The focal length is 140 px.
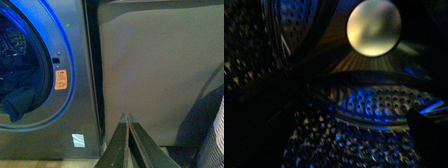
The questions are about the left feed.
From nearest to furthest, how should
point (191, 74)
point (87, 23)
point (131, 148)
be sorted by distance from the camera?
point (131, 148) < point (87, 23) < point (191, 74)

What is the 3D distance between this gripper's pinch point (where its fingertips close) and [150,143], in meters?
0.032

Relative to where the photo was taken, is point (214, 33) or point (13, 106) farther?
point (13, 106)

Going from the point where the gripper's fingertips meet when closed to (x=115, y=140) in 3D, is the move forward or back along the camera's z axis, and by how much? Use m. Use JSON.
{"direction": "back", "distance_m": 0.030}

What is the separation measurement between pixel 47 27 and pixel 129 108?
34.2 cm

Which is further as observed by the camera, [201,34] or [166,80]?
[166,80]

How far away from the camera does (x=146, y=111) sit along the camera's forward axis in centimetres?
48.8

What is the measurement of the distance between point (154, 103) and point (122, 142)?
42.0 centimetres

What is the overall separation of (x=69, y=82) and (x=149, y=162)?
37.9cm

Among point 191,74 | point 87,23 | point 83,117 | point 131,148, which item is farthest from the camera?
point 83,117

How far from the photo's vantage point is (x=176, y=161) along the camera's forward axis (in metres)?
0.572

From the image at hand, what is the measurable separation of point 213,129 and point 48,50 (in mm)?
486

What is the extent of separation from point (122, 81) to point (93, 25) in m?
0.174

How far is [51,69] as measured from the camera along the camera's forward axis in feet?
1.282

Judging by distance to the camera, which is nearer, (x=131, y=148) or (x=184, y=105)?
(x=131, y=148)

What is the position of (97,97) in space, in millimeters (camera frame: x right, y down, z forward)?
(-48, 38, 460)

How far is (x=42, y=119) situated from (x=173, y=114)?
46.1cm

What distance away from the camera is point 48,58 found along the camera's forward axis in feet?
1.232

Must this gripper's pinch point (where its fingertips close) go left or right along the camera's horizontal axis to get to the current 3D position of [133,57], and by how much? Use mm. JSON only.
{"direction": "right", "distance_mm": 50}

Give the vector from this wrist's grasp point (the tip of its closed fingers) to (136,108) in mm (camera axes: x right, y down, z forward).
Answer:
(75, 57, 383)

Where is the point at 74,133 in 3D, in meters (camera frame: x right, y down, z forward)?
(-0.141, 0.179, 0.519)

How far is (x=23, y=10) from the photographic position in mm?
313

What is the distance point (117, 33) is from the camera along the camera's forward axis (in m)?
0.352

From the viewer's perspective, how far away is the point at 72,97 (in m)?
0.436

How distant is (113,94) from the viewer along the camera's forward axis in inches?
17.89

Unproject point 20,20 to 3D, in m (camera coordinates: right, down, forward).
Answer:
(-0.217, -0.154, 0.326)

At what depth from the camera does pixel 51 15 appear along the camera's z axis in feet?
1.033
